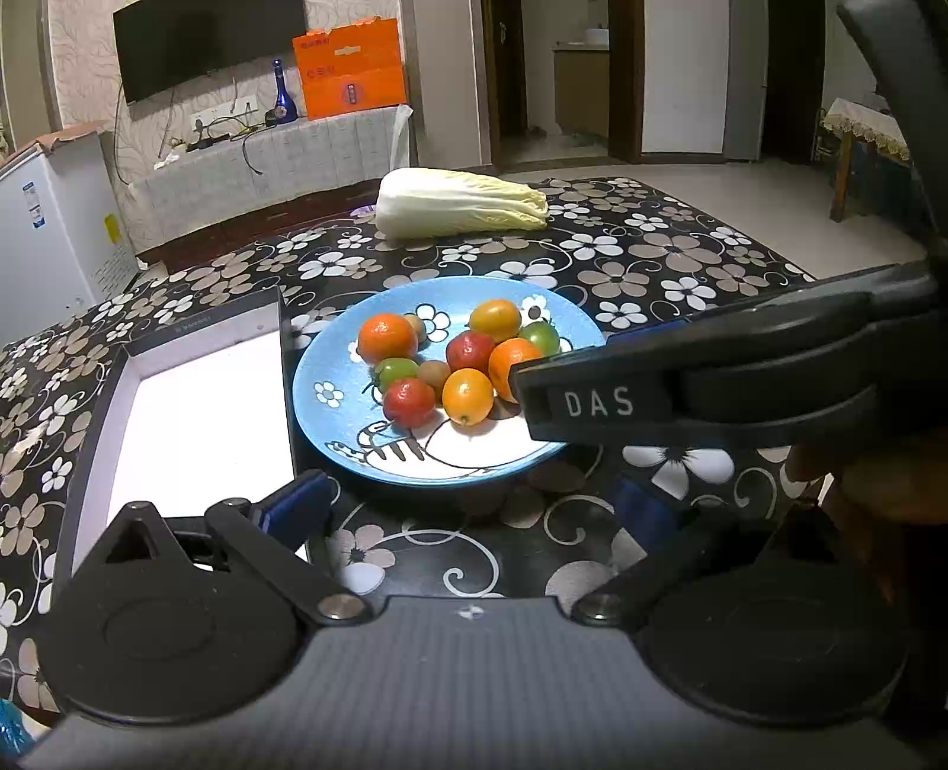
[request] Based on this photo, what's the distance between the orange located at (386, 335) and the blue flowered plate located at (337, 404)? Answer in a sentence.
[reply] My estimate is 5.8 cm.
[request] What would you say the width of the orange located at (386, 335) is? Tell me briefly.
[reply] 4.1 cm, roughly.
[request] What depth does the camera see the orange located at (386, 335) at? Tell me briefly.
[reply] 29.7 cm or so.
